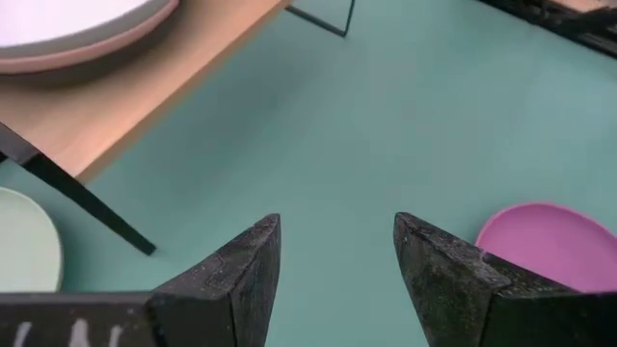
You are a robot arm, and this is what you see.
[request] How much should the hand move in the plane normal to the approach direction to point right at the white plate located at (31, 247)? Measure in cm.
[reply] In the end effector's frame, pointing the fingers straight at the white plate located at (31, 247) calls for a shift of 27.3 cm to the left and 10.6 cm down.
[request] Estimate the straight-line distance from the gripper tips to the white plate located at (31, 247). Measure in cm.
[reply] The white plate located at (31, 247) is located 33.0 cm from the end effector's fingertips.
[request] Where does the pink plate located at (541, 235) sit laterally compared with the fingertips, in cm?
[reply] The lateral shift required before the jaws line up with the pink plate located at (541, 235) is 24.4 cm to the right.
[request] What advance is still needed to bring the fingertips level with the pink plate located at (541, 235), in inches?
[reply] The gripper's remaining advance to be level with the pink plate located at (541, 235) is 8.0 in.
